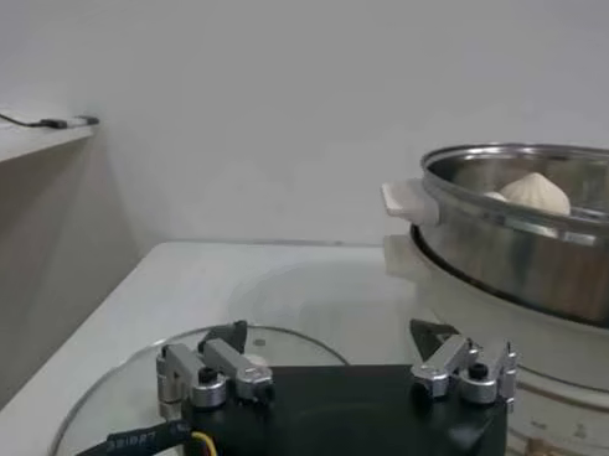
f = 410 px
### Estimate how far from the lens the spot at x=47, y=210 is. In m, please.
0.747

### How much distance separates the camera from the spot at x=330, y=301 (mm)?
567

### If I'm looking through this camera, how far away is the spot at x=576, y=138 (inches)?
25.4

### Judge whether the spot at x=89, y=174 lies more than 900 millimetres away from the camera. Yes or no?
No

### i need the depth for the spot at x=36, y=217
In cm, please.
75.3

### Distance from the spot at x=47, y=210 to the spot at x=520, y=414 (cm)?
79.3

